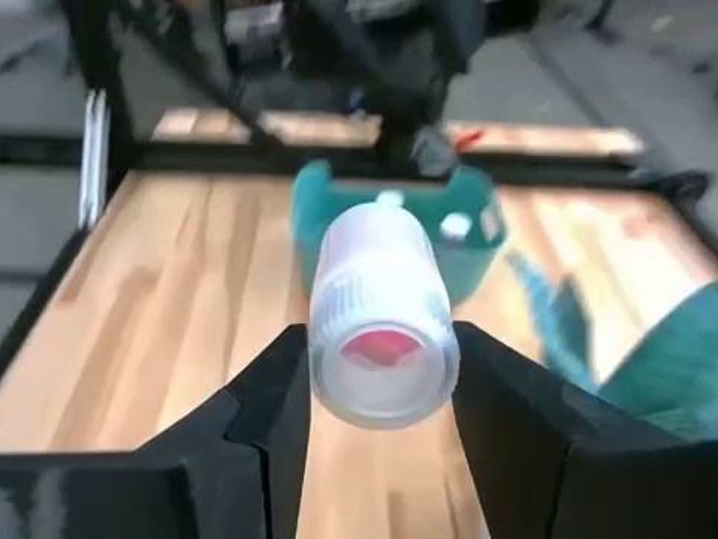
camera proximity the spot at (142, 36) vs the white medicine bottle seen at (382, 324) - the white medicine bottle seen at (382, 324)
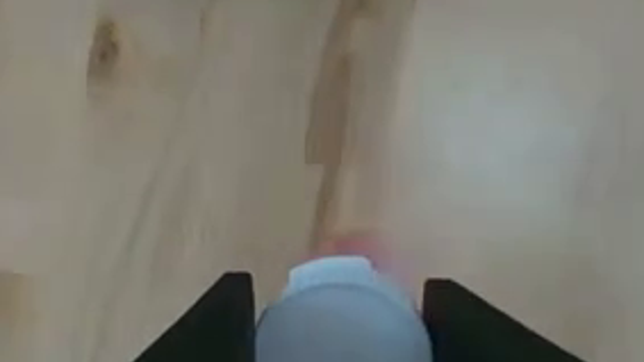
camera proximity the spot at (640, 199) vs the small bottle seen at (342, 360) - the small bottle seen at (342, 360)
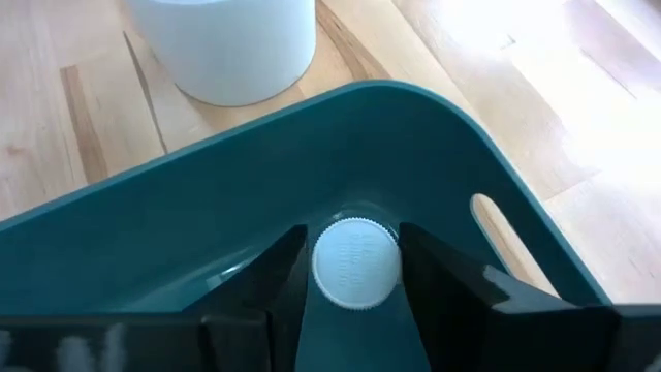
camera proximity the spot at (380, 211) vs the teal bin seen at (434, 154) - the teal bin seen at (434, 154)
